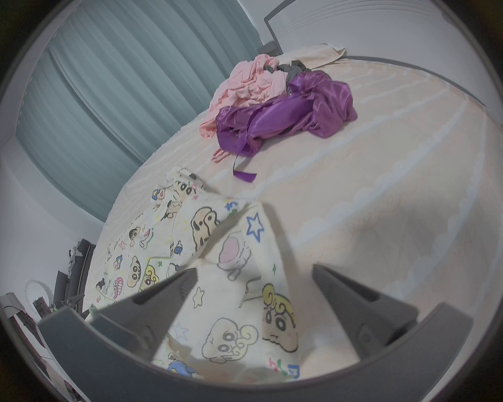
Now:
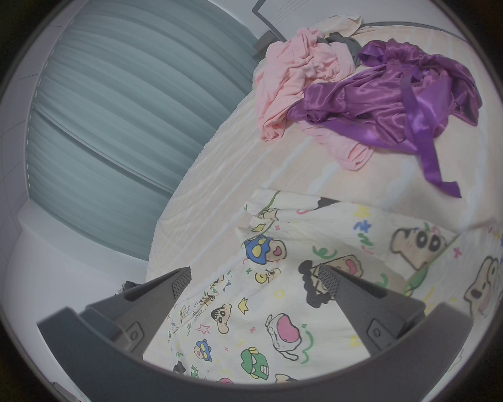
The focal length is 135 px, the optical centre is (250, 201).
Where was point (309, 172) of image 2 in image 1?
[202, 160]
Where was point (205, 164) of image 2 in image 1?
[173, 144]
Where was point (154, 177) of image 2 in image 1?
[132, 144]
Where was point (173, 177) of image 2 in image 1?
[151, 150]
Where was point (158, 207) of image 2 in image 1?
[128, 172]
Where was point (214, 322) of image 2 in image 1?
[129, 240]
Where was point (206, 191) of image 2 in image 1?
[162, 165]
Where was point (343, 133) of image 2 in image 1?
[219, 140]
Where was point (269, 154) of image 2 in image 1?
[198, 147]
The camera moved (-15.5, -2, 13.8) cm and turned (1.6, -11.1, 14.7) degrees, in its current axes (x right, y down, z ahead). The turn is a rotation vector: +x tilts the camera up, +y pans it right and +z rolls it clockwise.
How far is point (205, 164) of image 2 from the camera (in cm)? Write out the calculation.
In image 1: (173, 144)
Lens distortion: too large to triangulate
Estimated depth ≈ 63.3 cm
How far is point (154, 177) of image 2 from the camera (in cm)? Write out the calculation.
In image 1: (132, 144)
Lens distortion: too large to triangulate
Estimated depth ≈ 119.9 cm
